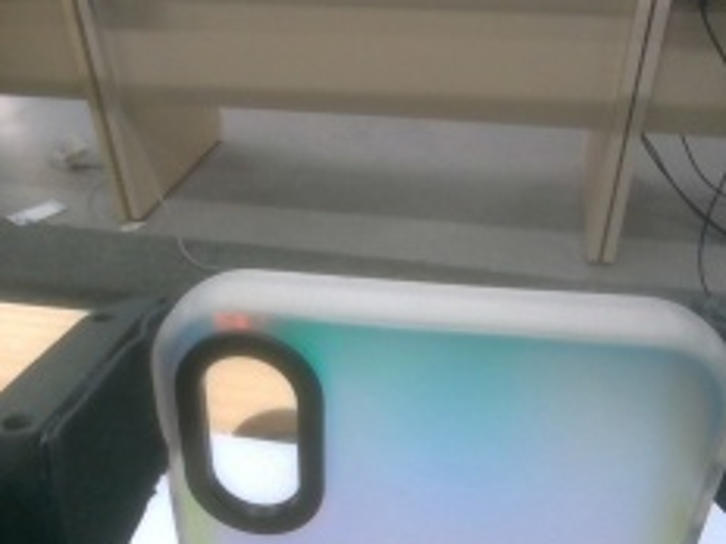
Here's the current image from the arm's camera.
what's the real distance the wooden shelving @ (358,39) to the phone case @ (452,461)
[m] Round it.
1.47 meters.
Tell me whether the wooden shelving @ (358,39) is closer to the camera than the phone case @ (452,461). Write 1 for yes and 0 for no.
0
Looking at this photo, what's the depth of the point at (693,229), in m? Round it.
1.74 meters.
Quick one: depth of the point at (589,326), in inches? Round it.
3 inches.
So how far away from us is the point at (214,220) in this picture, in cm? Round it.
180 centimeters.
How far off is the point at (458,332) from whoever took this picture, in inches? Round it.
3 inches.
